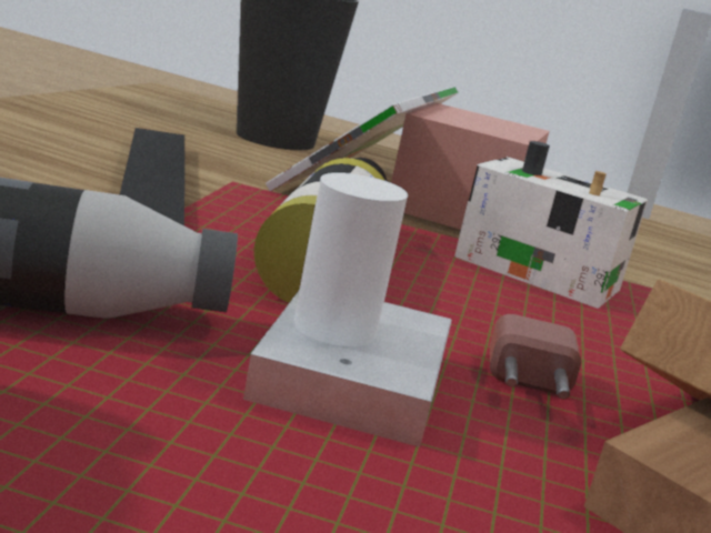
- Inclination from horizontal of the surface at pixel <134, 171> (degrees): 0
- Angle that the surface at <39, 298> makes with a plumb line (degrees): 31
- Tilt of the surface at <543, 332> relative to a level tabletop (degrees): 0
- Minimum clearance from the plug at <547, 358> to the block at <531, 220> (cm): 9.4
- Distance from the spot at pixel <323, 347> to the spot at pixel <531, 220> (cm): 19.3
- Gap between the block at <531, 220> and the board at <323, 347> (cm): 12.7
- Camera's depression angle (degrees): 19
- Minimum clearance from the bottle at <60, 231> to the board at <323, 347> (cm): 1.9
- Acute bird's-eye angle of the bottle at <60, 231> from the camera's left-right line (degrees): 7
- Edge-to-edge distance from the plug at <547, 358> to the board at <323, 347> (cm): 1.8
